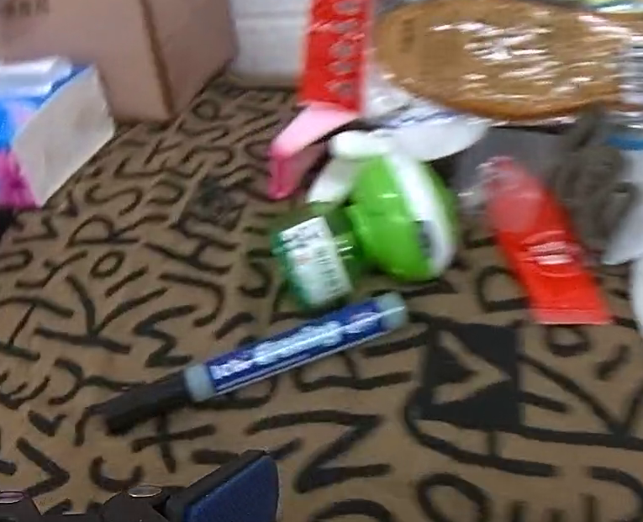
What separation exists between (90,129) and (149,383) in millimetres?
240

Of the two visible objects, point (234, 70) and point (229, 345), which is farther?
point (234, 70)

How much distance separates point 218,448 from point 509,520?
118 millimetres

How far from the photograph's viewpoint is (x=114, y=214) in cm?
37.7

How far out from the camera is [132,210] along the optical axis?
1.234ft

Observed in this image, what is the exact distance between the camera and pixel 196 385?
0.258 meters

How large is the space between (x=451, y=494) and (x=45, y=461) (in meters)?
0.177

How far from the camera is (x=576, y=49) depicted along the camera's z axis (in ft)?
1.022

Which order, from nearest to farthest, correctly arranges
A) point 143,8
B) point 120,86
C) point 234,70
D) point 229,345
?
point 229,345, point 143,8, point 120,86, point 234,70

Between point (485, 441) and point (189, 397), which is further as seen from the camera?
point (189, 397)

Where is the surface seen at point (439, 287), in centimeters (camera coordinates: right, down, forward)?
(5.5, 1.2, 29.0)

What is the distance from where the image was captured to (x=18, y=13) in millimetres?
416

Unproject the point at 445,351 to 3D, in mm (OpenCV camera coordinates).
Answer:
(52, 39, 263)

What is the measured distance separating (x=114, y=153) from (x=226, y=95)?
0.328 feet

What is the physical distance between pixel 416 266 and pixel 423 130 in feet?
0.307

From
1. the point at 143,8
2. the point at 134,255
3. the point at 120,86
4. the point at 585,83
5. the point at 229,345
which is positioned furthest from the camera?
the point at 120,86

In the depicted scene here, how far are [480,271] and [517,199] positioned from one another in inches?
1.68

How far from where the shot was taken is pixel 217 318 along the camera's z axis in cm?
29.8

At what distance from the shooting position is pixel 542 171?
29.8 cm

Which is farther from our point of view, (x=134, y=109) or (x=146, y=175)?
(x=134, y=109)

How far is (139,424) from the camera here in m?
0.261

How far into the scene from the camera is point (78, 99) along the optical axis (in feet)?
1.350

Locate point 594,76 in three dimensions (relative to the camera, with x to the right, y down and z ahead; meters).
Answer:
(0.143, -0.103, 0.308)
